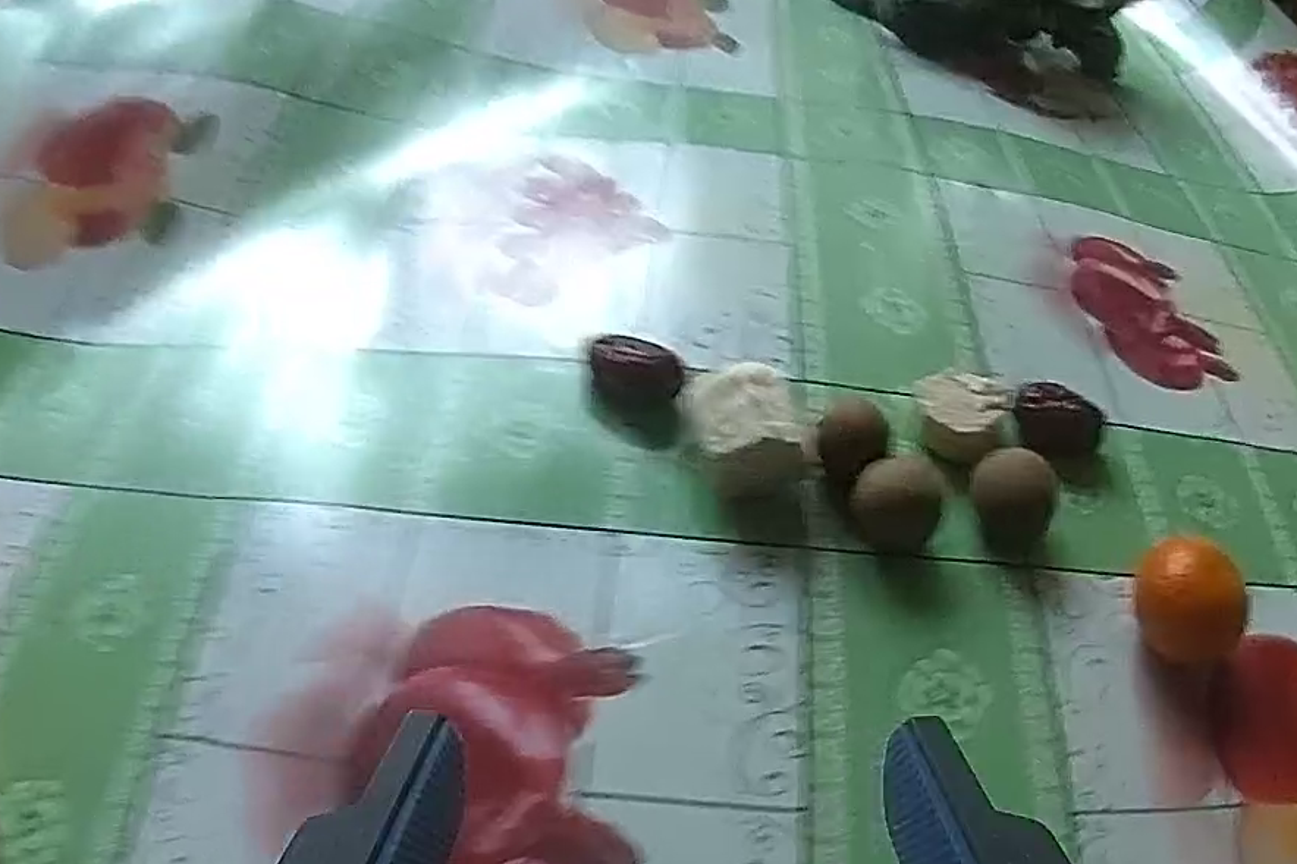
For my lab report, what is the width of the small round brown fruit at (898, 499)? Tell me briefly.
Around 22 mm across.
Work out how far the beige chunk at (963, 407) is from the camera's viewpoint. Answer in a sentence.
I'd estimate 239 mm.
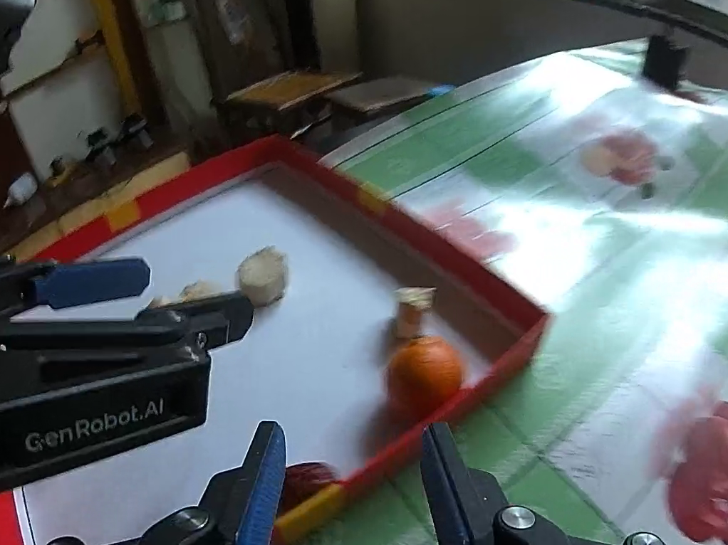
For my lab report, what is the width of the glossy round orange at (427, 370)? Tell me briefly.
Around 33 mm across.
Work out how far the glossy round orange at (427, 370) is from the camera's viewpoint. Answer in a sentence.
I'd estimate 166 mm.
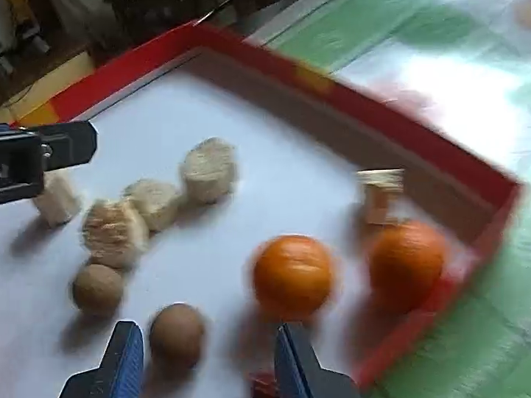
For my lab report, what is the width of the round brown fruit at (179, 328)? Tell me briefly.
Around 20 mm across.
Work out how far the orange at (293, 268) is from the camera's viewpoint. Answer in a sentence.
I'd estimate 152 mm.
